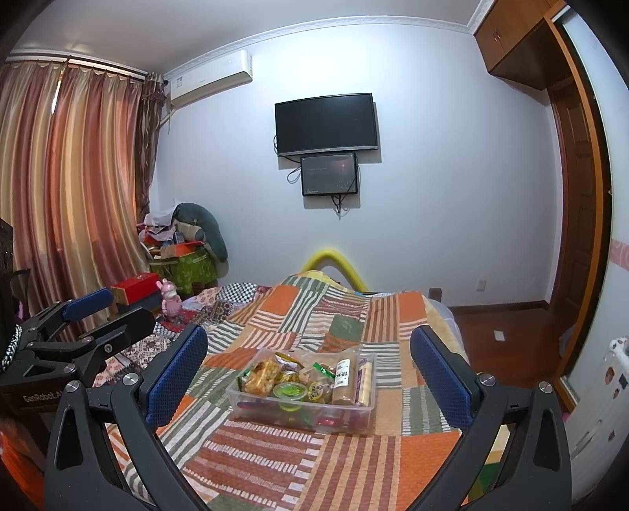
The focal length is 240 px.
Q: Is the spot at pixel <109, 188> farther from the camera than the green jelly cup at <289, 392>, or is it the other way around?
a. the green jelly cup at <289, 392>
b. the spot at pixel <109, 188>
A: b
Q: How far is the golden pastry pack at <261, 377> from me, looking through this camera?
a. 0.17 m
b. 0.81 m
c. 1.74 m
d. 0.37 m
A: d
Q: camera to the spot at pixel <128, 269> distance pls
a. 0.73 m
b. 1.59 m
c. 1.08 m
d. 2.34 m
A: b
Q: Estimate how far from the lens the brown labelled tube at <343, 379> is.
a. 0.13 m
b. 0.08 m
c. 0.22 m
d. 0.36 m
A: d
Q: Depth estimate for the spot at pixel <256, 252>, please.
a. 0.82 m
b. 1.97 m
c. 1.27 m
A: b
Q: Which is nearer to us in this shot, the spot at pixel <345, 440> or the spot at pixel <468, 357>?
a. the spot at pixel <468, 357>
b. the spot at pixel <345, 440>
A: b
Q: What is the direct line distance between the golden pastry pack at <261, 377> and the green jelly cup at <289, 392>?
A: 0.05 m
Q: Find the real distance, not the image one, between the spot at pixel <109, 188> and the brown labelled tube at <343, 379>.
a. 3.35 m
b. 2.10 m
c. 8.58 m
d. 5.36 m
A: b
